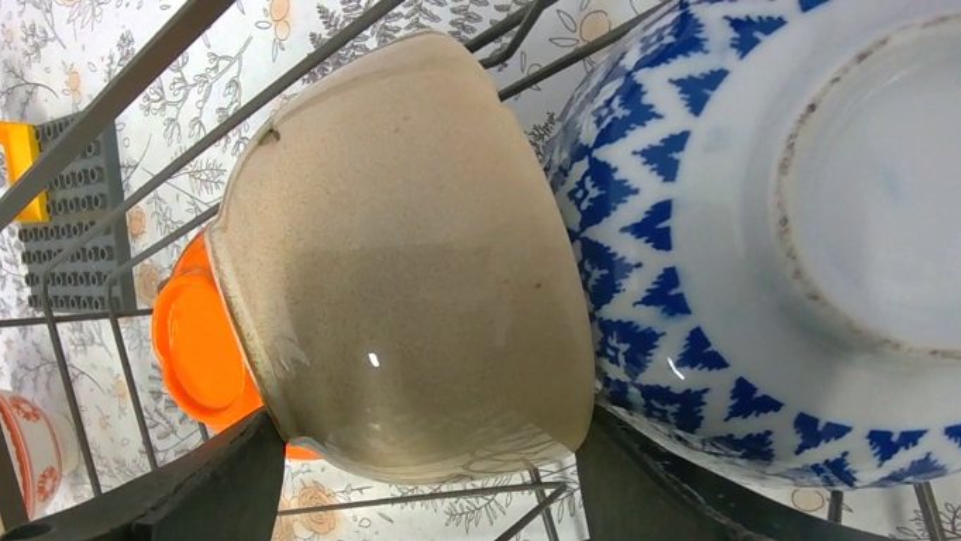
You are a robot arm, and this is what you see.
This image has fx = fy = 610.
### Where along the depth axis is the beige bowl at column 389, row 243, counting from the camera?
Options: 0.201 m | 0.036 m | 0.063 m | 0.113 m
0.113 m

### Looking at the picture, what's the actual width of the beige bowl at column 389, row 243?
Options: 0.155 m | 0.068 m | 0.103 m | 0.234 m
0.068 m

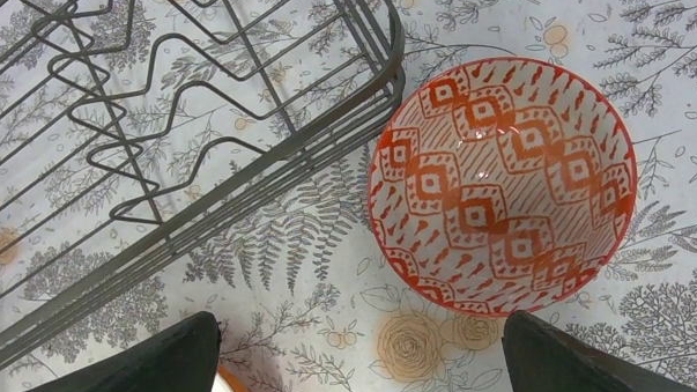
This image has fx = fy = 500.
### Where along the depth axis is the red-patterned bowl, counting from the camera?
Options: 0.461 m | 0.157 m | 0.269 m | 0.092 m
0.269 m

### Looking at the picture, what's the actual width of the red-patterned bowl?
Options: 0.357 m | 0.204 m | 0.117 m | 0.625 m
0.117 m

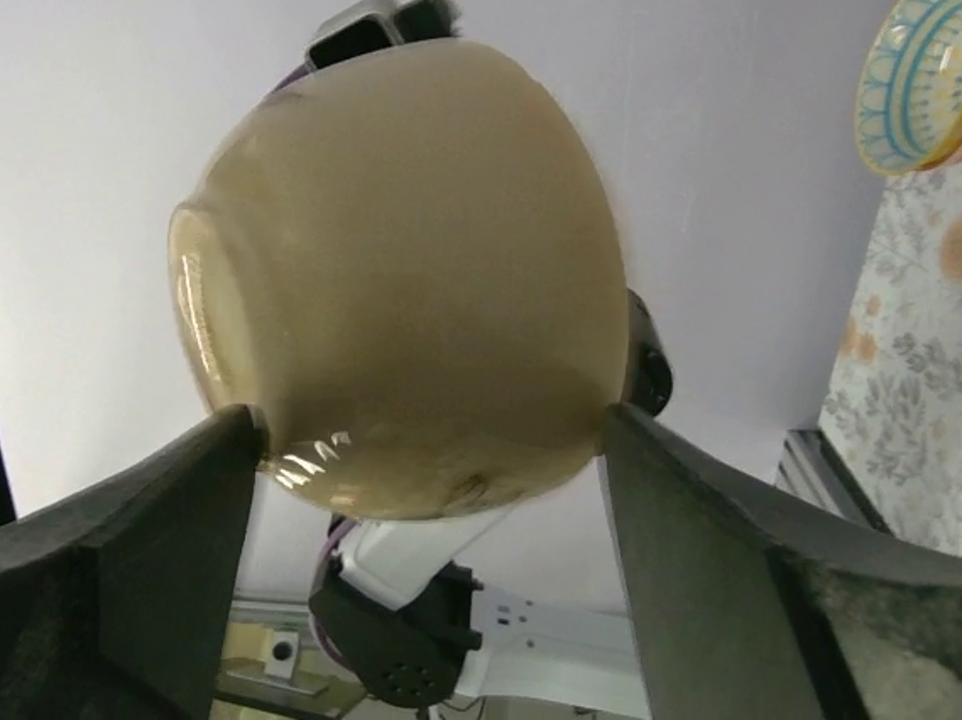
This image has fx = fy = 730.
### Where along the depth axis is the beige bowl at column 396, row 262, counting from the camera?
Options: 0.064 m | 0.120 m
0.120 m

